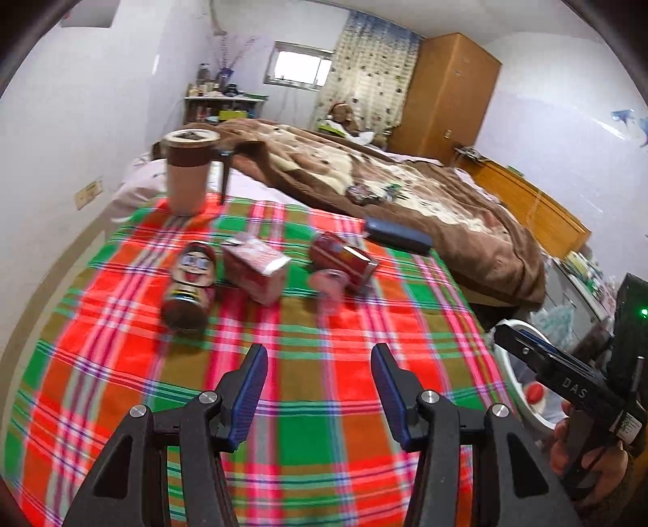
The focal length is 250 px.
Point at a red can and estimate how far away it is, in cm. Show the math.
Position in the image: (344, 260)
Opposite edges: (310, 245), (369, 280)
Size in pixels = √((369 - 310)² + (280 - 245)²) = 69 px
Actual size ≈ 8.6 cm
Distance = focal length × actual size / size in pixels = 250 × 8.6 / 69 = 31.2 cm
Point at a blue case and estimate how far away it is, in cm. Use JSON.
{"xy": [399, 235], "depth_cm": 43.8}
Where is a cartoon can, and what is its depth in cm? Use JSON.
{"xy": [190, 285], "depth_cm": 19.6}
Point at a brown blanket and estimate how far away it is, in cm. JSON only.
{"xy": [425, 194], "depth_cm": 114.8}
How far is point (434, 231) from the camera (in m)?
0.713
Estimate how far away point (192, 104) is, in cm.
162.8
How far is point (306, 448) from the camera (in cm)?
16.5
